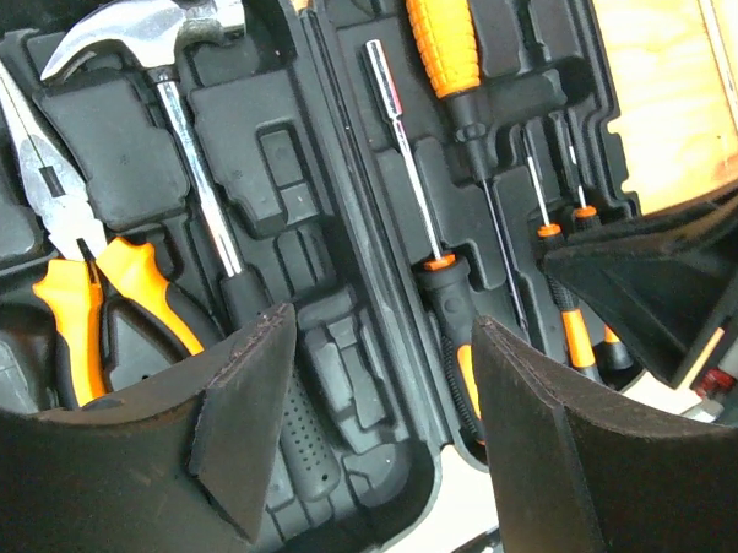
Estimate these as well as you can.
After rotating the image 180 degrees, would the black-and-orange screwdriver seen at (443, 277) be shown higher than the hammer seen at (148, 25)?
yes
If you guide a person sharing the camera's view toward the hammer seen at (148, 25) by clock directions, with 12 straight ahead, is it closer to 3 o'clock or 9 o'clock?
9 o'clock
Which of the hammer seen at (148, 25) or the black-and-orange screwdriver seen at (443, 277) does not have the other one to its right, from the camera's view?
the black-and-orange screwdriver
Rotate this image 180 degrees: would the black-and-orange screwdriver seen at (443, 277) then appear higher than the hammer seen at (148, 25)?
yes
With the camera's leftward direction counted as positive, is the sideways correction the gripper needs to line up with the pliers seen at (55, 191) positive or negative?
positive
